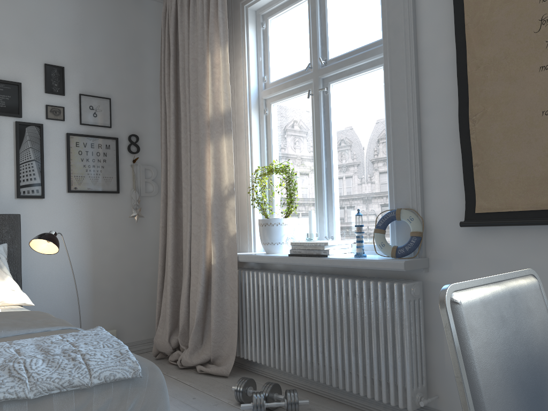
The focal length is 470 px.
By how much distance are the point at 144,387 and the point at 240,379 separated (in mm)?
1228

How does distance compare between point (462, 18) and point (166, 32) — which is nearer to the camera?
point (462, 18)

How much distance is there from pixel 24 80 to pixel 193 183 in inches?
52.2

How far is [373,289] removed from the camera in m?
2.16

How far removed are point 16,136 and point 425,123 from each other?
8.37ft

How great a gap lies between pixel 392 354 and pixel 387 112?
1.11 m

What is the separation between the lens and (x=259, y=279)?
2.79 meters

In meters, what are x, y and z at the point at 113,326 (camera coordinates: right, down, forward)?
(-1.17, 0.82, 3.46)

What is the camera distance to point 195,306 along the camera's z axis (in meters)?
3.08

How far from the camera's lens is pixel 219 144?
9.71 ft

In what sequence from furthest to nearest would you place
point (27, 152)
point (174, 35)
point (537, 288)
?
point (174, 35), point (27, 152), point (537, 288)

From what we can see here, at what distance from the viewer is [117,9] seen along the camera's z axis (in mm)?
3588

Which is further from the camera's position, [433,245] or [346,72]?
[346,72]

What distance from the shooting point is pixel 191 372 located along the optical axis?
3.03 m

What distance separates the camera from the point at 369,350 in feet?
7.17

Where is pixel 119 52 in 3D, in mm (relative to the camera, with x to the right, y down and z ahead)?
(-1169, -1223, 3581)

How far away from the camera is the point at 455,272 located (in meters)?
2.01

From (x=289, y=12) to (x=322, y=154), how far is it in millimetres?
986

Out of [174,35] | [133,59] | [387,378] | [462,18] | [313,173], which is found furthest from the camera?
[133,59]

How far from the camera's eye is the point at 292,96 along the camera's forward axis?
9.60 feet

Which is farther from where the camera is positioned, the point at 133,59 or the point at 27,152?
the point at 133,59

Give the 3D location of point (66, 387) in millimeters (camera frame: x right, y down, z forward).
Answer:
(-519, 434, 1187)

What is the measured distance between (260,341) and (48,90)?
7.24 ft
